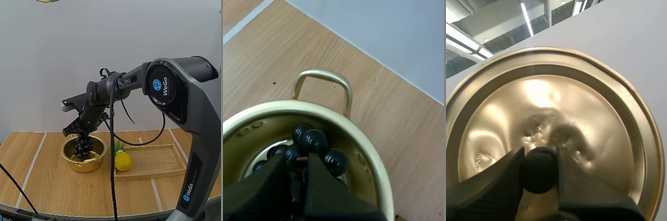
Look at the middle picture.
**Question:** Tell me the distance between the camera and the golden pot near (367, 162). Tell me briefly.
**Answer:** Looks like 15.2 cm.

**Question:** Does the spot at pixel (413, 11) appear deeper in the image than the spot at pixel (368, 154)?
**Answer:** Yes

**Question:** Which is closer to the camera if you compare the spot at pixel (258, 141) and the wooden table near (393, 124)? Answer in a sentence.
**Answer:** The spot at pixel (258, 141) is in front.

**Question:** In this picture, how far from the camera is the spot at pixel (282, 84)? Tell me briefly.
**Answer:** Roughly 24.2 cm from the viewpoint.

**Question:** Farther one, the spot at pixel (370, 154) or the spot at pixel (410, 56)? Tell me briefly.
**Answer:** Probably the spot at pixel (410, 56).

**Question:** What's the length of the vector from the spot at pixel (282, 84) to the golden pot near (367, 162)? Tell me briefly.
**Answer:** Close to 15.2 cm.

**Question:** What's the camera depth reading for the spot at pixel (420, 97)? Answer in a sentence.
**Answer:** That's 25.4 cm.

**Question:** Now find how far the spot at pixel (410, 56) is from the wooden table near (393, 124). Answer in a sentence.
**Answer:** The distance is about 10.1 cm.

